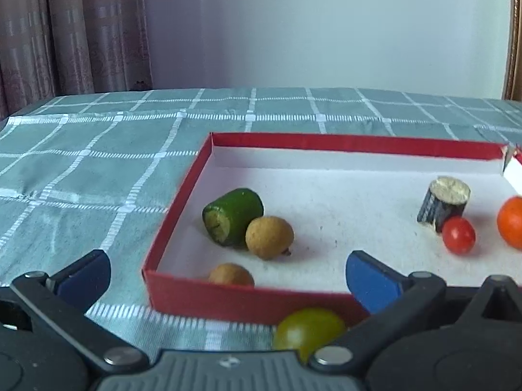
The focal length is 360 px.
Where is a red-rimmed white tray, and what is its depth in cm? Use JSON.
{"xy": [347, 192], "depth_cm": 29.4}
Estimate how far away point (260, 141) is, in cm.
33.2
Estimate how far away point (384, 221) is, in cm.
25.4
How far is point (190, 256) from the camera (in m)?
0.230
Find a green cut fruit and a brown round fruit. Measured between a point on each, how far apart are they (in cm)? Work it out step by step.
Green cut fruit: at (227, 218), depth ≈ 23.0 cm
Brown round fruit: at (269, 235), depth ≈ 21.8 cm
Difference across the image ≈ 2.8 cm
Depth difference = 23.0 − 21.8 = 1.2 cm
Straight-line distance = √(difference across the image² + depth difference²) = √(2.8² + 1.2²) = 3.0 cm
